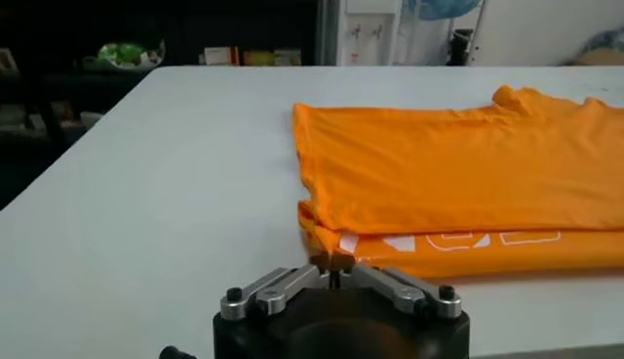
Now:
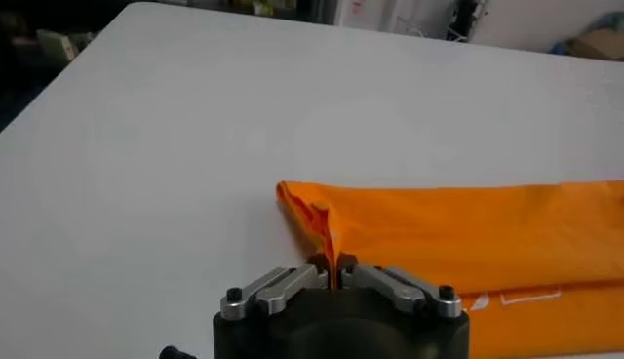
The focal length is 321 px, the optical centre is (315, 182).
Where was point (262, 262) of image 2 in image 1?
[262, 238]
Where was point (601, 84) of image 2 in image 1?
[580, 85]
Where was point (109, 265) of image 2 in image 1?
[138, 246]
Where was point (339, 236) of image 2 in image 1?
[326, 211]
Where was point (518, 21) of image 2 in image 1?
[512, 52]
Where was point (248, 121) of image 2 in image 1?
[251, 141]
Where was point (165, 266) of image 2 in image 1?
[182, 244]
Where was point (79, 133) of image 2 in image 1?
[115, 160]
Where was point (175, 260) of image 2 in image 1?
[190, 240]
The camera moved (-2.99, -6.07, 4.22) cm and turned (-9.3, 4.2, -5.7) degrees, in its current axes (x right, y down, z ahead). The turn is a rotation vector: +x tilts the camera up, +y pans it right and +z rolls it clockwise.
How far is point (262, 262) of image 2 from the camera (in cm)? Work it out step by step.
In image 1: (262, 238)
Lens distortion: small
With the camera's turn undone = (262, 238) rotated by (9.3, -4.2, 5.7) degrees = (236, 179)
Disparity in y = 179 - 262 = -83 px
Pixels from centre = 179 - 182 = -3 px
Depth = (focal length * move down - pixels from centre * move ahead) / disparity = (321 * (-6.07) - (-3) * 4.22) / (-83) = (-1948.47 - (-12.66)) / (-83) = -1935.81 / (-83) = 23.3 cm
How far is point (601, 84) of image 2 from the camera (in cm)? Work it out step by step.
In image 1: (580, 85)
Lens distortion: small
With the camera's turn undone = (580, 85) rotated by (9.3, -4.2, 5.7) degrees = (567, 59)
Disparity in x = 567 - 601 = -34 px
Pixels from centre = 567 - 315 = 252 px
Depth = (focal length * move right - pixels from centre * move ahead) / disparity = (321 * (-2.99) - 252 * 4.22) / (-34) = (-959.79 - 1063.44) / (-34) = -2023.23 / (-34) = 59.5 cm
